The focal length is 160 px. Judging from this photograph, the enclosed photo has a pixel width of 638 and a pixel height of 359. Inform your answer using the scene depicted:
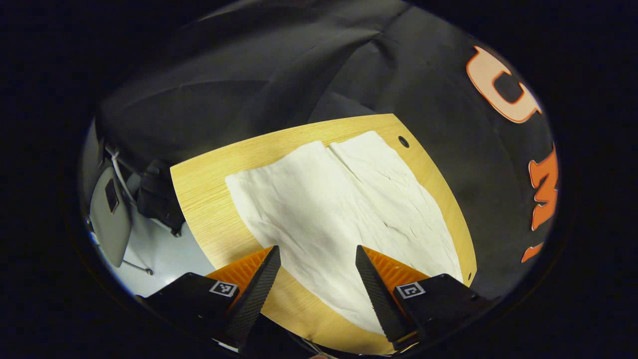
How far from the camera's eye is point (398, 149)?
0.46m

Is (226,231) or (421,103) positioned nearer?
(226,231)

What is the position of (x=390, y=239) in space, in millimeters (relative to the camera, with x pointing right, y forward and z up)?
(140, 268, -126)

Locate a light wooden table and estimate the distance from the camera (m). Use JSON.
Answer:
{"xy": [204, 199], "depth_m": 0.191}

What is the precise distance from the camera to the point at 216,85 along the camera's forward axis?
0.37 metres

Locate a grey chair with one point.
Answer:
(110,214)

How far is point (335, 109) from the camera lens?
0.67 m

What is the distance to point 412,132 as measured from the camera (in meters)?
0.60

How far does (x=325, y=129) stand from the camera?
36.2 cm

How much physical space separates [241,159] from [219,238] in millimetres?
148

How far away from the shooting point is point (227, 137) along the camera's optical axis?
0.62 m

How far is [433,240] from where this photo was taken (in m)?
0.31

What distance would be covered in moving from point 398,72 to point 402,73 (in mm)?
16

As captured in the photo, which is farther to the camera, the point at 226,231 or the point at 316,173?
the point at 316,173

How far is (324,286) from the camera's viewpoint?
190mm

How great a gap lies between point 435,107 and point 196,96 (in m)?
0.91

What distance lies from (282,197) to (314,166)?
0.285 feet

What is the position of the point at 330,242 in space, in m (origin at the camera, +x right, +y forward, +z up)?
(0.020, 0.229, -0.107)

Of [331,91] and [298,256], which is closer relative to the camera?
[298,256]
